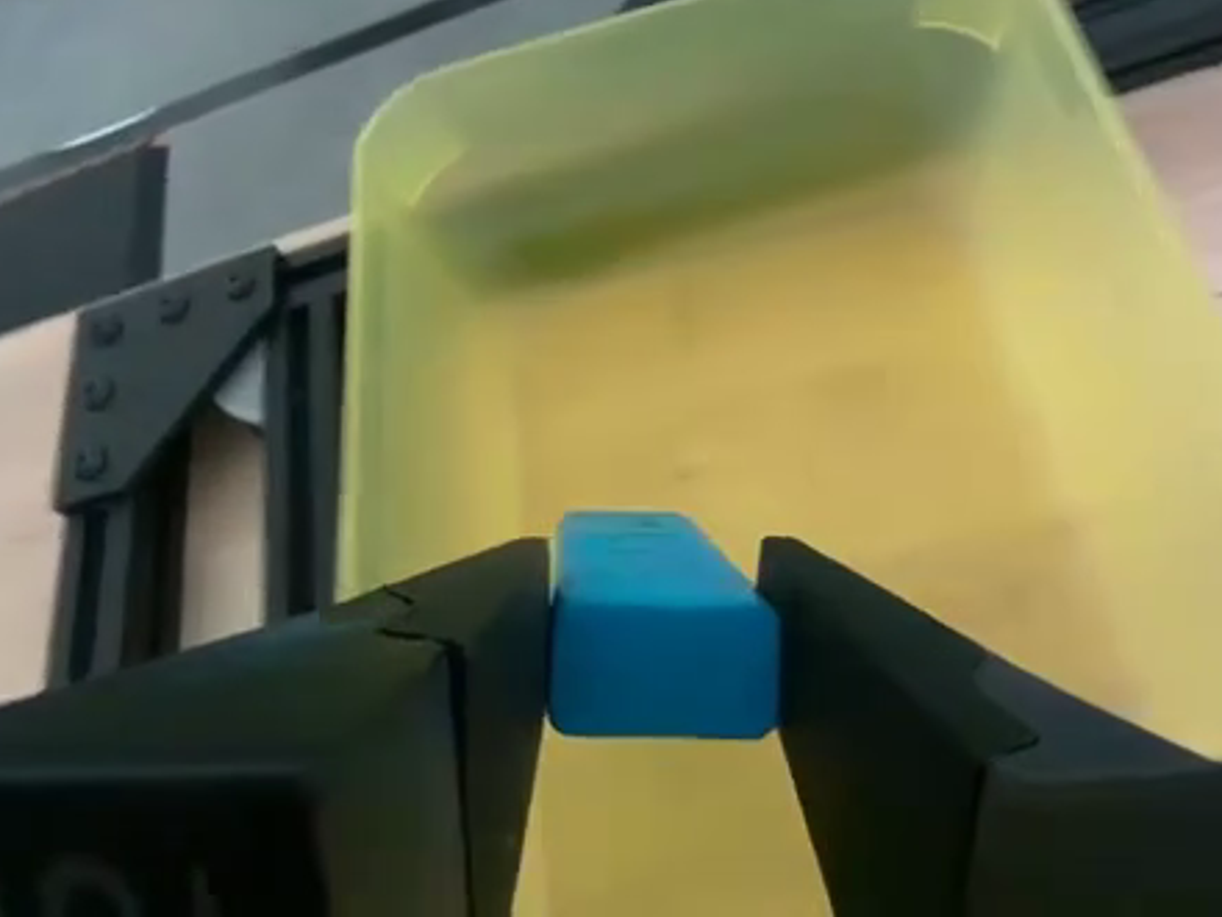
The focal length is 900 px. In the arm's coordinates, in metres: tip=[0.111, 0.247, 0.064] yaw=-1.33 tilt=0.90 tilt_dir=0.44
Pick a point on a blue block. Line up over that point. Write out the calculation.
Blue block: at (665, 626)
Spot straight below the gripper: (655, 583)
Offset right in the picture ≈ 0.003 m
Offset up in the picture ≈ -0.011 m
Picture right, in the arm's axes = (cos(yaw), sin(yaw)) = (cos(-1.33), sin(-1.33)) = (0.238, -0.971)
Picture up, in the arm's axes = (-sin(yaw), cos(yaw)) = (0.971, 0.238)
Move = offset right * picture right + offset up * picture up = 0.003 * (0.238, -0.971) + (-0.011) * (0.971, 0.238) = (-0.010, -0.006) m
Target = tip + move = (0.111, 0.247) + (-0.010, -0.006) = (0.101, 0.241) m
Length of the move = sqrt((-0.010)^2 + (-0.006)^2) = 0.012 m
Lined up before moving (within 0.02 m)? 0.012 < 0.02, so yes
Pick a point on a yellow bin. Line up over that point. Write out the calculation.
Yellow bin: at (776, 290)
Spot straight below the gripper: (655, 583)
Offset right in the picture ≈ 0.021 m
Offset up in the picture ≈ 0.099 m
Picture right, in the arm's axes = (cos(yaw), sin(yaw)) = (cos(-1.33), sin(-1.33)) = (0.238, -0.971)
Picture up, in the arm's axes = (-sin(yaw), cos(yaw)) = (0.971, 0.238)
Move = offset right * picture right + offset up * picture up = 0.021 * (0.238, -0.971) + 0.099 * (0.971, 0.238) = (0.101, 0.003) m
Target = tip + move = (0.111, 0.247) + (0.101, 0.003) = (0.212, 0.250) m
Length of the move = sqrt(0.101^2 + 0.003^2) = 0.101 m
Lined up before moving (within 0.02 m)? 0.101 >= 0.02, so no
